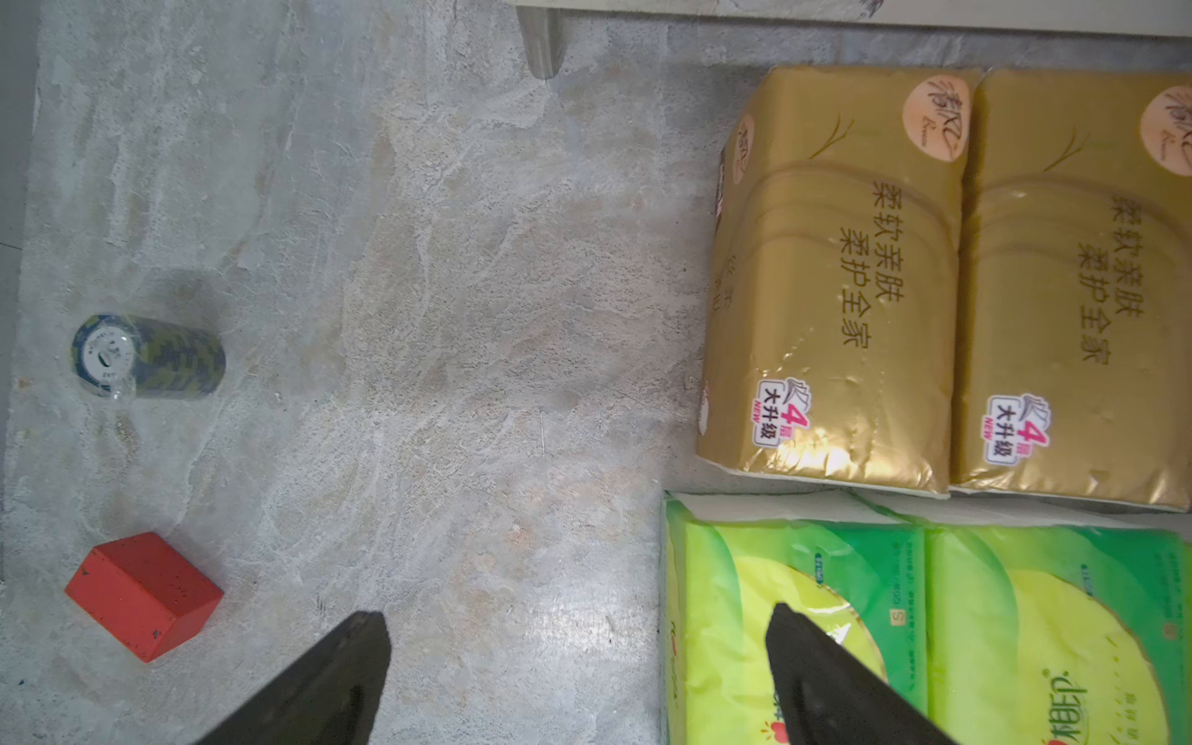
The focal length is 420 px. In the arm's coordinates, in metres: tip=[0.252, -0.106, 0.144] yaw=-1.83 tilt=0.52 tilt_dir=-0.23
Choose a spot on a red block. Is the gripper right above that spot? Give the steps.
Red block: at (151, 598)
Going straight down, the gripper lands at: (587, 498)
Gap right in the picture ≈ -0.221 m
Gap up in the picture ≈ -0.043 m
Picture right, in the arm's axes = (cos(yaw), sin(yaw)) = (cos(-1.83), sin(-1.83)) = (-0.256, -0.967)
Picture up, in the arm's axes = (-sin(yaw), cos(yaw)) = (0.967, -0.256)
Move = gap right * picture right + gap up * picture up = -0.221 * (-0.256, -0.967) + (-0.043) * (0.967, -0.256) = (0.015, 0.225) m
New position = tip + move = (0.252, -0.106) + (0.015, 0.225) = (0.267, 0.119) m
Length of the move = sqrt(0.015^2 + 0.225^2) = 0.225 m
Lined up (within 0.02 m)? 0.225 >= 0.02, so no
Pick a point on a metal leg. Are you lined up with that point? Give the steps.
Metal leg: at (536, 37)
Going straight down, the gripper lands at: (587, 498)
Gap right in the picture ≈ -0.025 m
Gap up in the picture ≈ 0.223 m
Picture right, in the arm's axes = (cos(yaw), sin(yaw)) = (cos(-1.83), sin(-1.83)) = (-0.256, -0.967)
Picture up, in the arm's axes = (-sin(yaw), cos(yaw)) = (0.967, -0.256)
Move = gap right * picture right + gap up * picture up = -0.025 * (-0.256, -0.967) + 0.223 * (0.967, -0.256) = (0.222, -0.033) m
New position = tip + move = (0.252, -0.106) + (0.222, -0.033) = (0.474, -0.139) m
Length of the move = sqrt(0.222^2 + (-0.033)^2) = 0.224 m
Lined up (within 0.02 m)? 0.224 >= 0.02, so no
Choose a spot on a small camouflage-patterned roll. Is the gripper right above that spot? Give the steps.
Small camouflage-patterned roll: at (134, 355)
Going straight down, the gripper lands at: (587, 498)
Gap right in the picture ≈ -0.214 m
Gap up in the picture ≈ 0.070 m
Picture right, in the arm's axes = (cos(yaw), sin(yaw)) = (cos(-1.83), sin(-1.83)) = (-0.256, -0.967)
Picture up, in the arm's axes = (-sin(yaw), cos(yaw)) = (0.967, -0.256)
Move = gap right * picture right + gap up * picture up = -0.214 * (-0.256, -0.967) + 0.070 * (0.967, -0.256) = (0.122, 0.189) m
New position = tip + move = (0.252, -0.106) + (0.122, 0.189) = (0.374, 0.083) m
Length of the move = sqrt(0.122^2 + 0.189^2) = 0.225 m
Lined up (within 0.02 m)? 0.225 >= 0.02, so no
